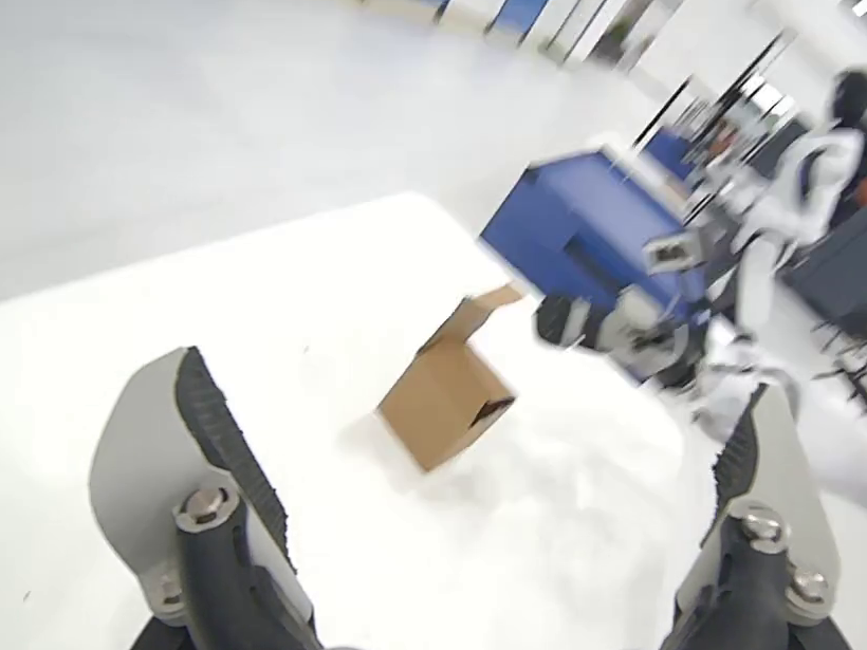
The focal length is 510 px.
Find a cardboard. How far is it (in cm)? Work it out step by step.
Location: (446, 398)
Edge pixels: (426, 342), (506, 410)
Size in the image = √((506 − 426)² + (410 − 342)²) = 105 px
Physical size ≈ 9.6 cm
Depth = focal length × physical size ÷ size in the image = 510 × 9.6 ÷ 105 = 46.6 cm
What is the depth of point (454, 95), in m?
3.701
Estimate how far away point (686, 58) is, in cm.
601.7
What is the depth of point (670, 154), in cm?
268.6
